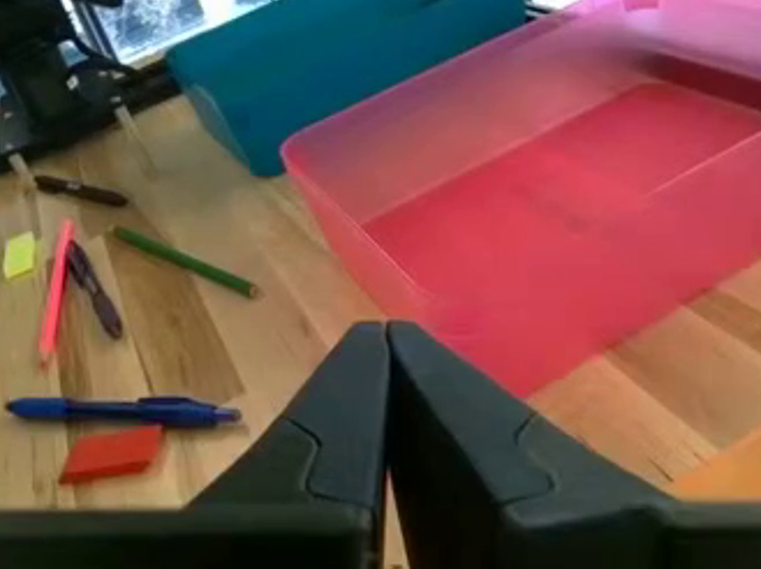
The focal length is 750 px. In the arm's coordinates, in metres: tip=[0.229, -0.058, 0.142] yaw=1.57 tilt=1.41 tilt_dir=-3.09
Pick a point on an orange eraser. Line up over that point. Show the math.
Orange eraser: pixel (107, 454)
Where the gripper would land: below the image
Gap right in the image ≈ -0.161 m
Gap up in the image ≈ 0.158 m
Image right, in the arm's axes = (cos(yaw), sin(yaw)) = (cos(1.57), sin(1.57)) = (0.001, 1.000)
Image up, in the arm's axes = (-sin(yaw), cos(yaw)) = (-1.000, 0.001)
Move = gap right · image right + gap up · image up = -0.161 · (0.001, 1.000) + 0.158 · (-1.000, 0.001) = (-0.158, -0.161) m
Goal = tip + move = (0.229, -0.058) + (-0.158, -0.161) = (0.071, -0.219) m
Distance to move = √((-0.158)² + (-0.161)²) = 0.226 m
Lined up before moving (within 0.02 m)? 0.226 ≥ 0.02, so no
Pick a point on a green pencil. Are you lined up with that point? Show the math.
Green pencil: pixel (128, 234)
Where the gripper would land: below the image
Gap right in the image ≈ -0.196 m
Gap up in the image ≈ 0.359 m
Image right, in the arm's axes = (cos(yaw), sin(yaw)) = (cos(1.57), sin(1.57)) = (0.001, 1.000)
Image up, in the arm's axes = (-sin(yaw), cos(yaw)) = (-1.000, 0.001)
Move = gap right · image right + gap up · image up = -0.196 · (0.001, 1.000) + 0.359 · (-1.000, 0.001) = (-0.359, -0.196) m
Goal = tip + move = (0.229, -0.058) + (-0.359, -0.196) = (-0.130, -0.254) m
Distance to move = √((-0.359)² + (-0.196)²) = 0.409 m
Lined up (within 0.02 m)? 0.409 ≥ 0.02, so no
